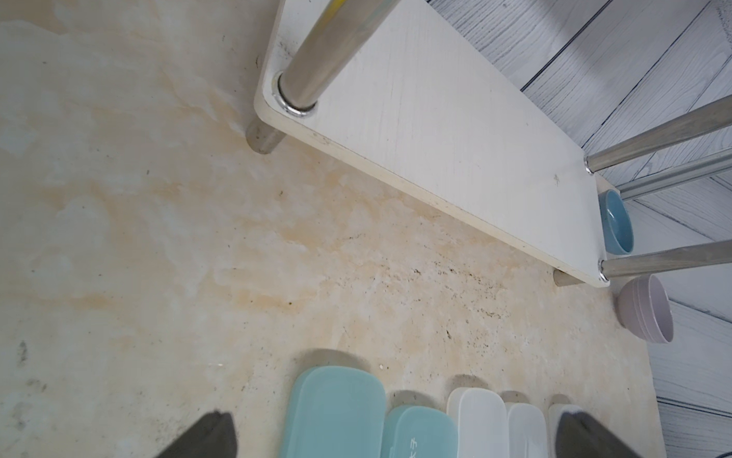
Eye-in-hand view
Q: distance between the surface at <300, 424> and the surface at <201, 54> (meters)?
0.255 meters
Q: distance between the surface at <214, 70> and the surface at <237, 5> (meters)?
0.066 meters
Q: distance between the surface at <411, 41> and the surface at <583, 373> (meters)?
0.485 meters
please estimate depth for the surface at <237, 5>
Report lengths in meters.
0.292 meters
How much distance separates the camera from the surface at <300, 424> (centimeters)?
23.2 centimeters
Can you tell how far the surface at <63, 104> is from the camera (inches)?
8.3 inches
